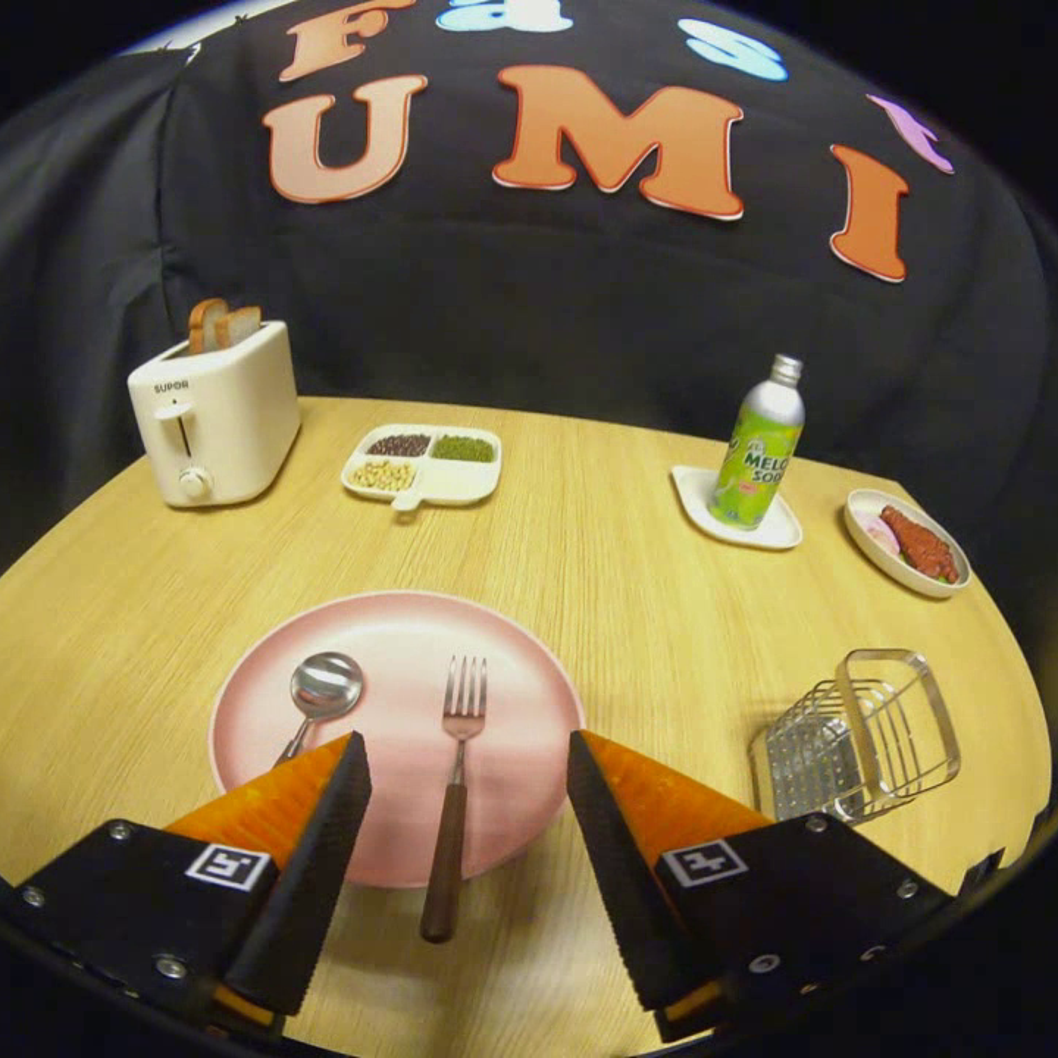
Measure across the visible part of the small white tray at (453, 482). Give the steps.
True size ≈ 16.3 cm
Edges: (345, 464), (500, 473)
Size in the image = sqrt((500 - 345)^2 + (473 - 464)^2) = 155 px
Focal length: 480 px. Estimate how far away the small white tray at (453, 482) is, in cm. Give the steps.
Depth = focal length * true size / size in the image = 480 * 16.3 / 155 = 50.5 cm
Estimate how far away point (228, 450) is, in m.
0.40
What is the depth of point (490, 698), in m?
0.27
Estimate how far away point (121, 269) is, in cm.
57.7
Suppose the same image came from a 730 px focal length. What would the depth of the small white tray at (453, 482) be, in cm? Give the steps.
Depth = focal length * true size / size in the image = 730 * 16.3 / 155 = 76.8 cm
